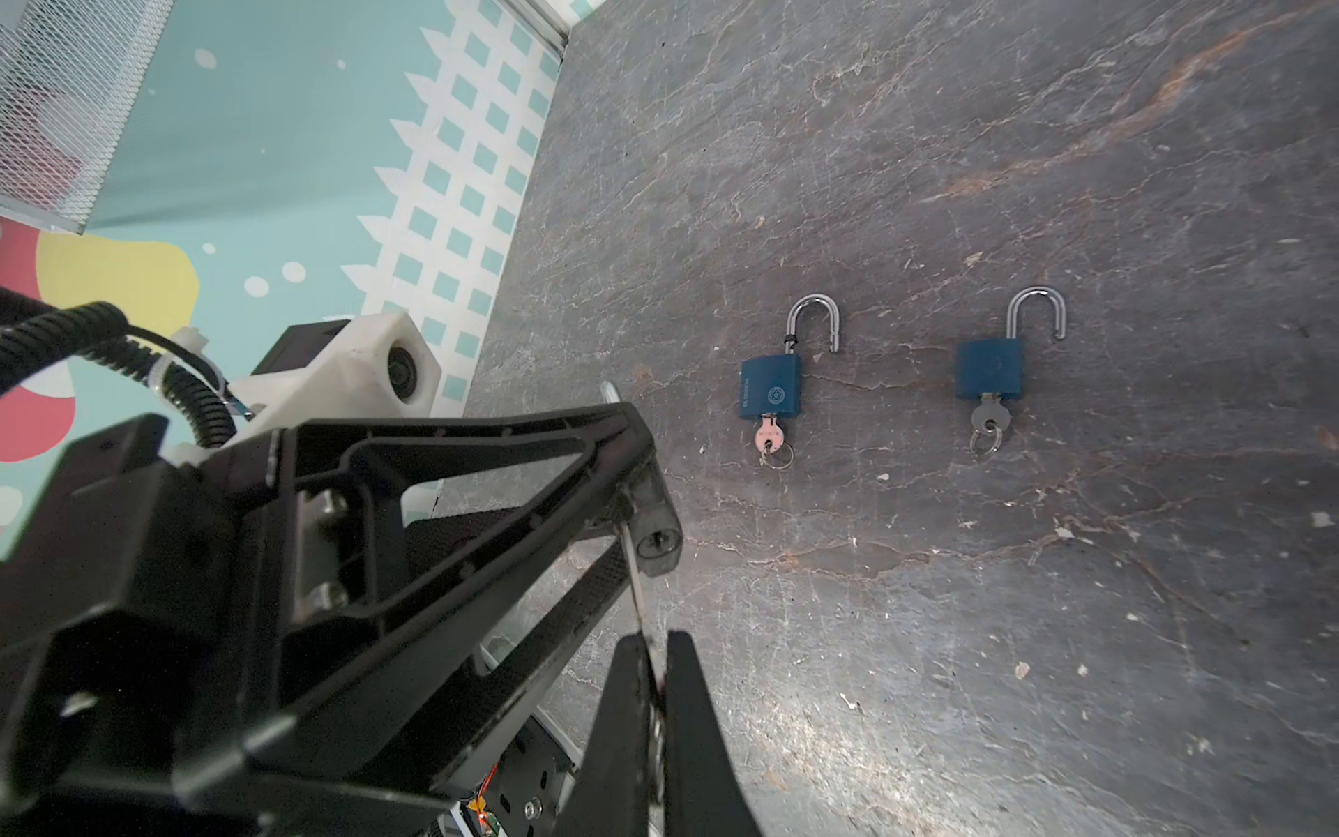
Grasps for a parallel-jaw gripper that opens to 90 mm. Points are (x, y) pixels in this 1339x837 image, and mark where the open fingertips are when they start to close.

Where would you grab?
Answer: [[734, 366], [829, 407]]

